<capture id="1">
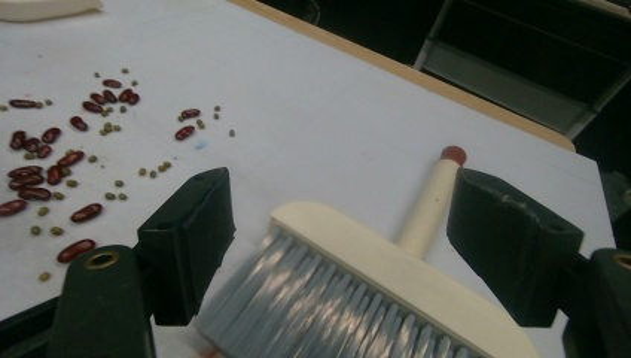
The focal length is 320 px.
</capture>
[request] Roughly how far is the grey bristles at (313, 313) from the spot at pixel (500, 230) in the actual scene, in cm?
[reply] 11.4 cm
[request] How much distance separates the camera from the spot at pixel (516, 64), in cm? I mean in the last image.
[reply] 145.7 cm
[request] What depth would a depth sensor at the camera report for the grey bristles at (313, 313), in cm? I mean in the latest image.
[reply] 16.6 cm
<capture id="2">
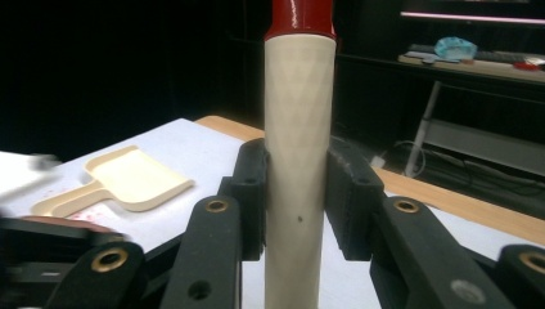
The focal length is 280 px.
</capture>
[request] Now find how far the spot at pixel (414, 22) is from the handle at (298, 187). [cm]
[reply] 157.8 cm
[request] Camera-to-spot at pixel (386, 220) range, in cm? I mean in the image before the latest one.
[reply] 23.9 cm
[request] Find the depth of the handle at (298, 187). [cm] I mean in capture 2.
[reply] 9.3 cm
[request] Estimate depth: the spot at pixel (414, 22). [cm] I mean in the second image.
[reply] 135.4 cm
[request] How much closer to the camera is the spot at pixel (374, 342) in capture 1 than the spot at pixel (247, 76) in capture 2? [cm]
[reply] 140.1 cm
